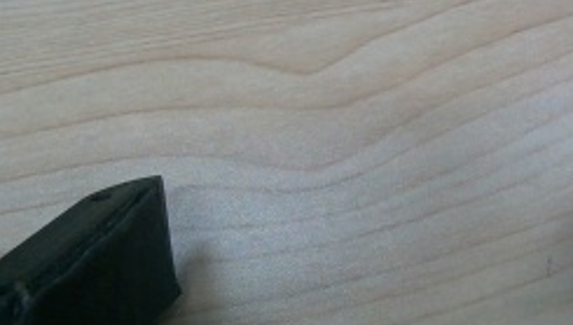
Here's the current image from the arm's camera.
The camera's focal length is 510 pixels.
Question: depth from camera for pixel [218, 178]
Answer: ~118 mm

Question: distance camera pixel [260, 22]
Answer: ~136 mm

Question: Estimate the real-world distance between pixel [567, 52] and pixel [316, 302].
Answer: ~87 mm

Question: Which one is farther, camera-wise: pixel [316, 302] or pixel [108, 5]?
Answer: pixel [108, 5]

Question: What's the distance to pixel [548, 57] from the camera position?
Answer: ~119 mm

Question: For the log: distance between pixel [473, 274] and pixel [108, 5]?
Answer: ~116 mm

